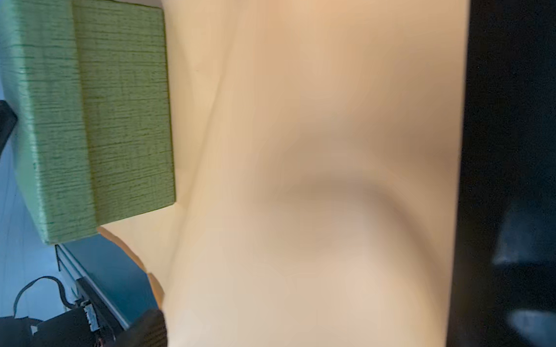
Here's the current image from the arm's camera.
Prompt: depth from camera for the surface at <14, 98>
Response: Roughly 20.9 cm

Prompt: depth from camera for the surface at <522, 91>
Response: Roughly 7.6 cm

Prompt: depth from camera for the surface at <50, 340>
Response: Roughly 43.8 cm

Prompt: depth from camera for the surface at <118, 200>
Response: Roughly 21.5 cm

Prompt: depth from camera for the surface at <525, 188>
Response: Roughly 8.1 cm

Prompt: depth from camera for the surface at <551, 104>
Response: Roughly 7.3 cm

